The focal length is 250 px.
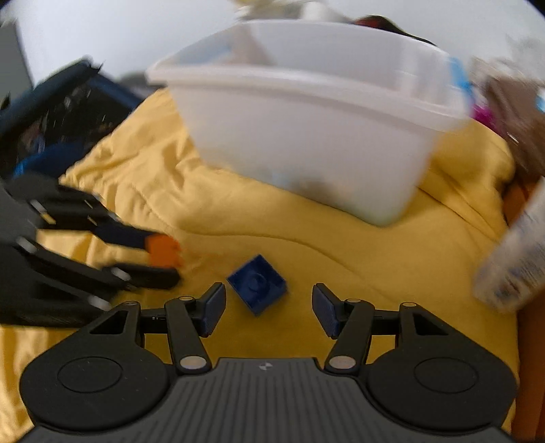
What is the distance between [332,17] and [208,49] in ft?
0.927

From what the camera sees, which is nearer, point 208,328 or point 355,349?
point 355,349

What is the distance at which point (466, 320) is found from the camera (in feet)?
0.488

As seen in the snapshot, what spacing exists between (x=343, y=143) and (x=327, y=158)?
0.023 m

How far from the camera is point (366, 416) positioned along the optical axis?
0.122 feet

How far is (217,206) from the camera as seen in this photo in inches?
9.63

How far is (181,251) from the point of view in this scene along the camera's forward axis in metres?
0.212

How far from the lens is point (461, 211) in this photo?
0.206 metres

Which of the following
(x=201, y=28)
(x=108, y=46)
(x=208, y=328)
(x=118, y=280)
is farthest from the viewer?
(x=108, y=46)

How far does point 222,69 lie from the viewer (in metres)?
0.153

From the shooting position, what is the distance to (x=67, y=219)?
0.479 feet

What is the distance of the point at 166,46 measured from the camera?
2.127ft

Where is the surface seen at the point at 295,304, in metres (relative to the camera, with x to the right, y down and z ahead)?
(0.019, 0.056, 0.177)

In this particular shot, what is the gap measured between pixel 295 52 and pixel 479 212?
0.284 meters

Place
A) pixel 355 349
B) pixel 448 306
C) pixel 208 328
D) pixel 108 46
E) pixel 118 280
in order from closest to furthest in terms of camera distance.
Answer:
pixel 355 349, pixel 208 328, pixel 118 280, pixel 448 306, pixel 108 46

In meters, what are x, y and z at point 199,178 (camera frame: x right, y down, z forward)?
(-0.078, -0.054, 0.275)

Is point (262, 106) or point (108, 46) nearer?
point (262, 106)

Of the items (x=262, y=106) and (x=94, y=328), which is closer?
(x=94, y=328)

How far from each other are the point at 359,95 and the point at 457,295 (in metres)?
0.176

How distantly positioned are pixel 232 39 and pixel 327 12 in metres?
0.233

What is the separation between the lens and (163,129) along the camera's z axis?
33.7cm

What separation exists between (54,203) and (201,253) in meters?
0.131

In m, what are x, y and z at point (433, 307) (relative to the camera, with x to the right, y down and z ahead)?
(0.131, 0.064, 0.162)
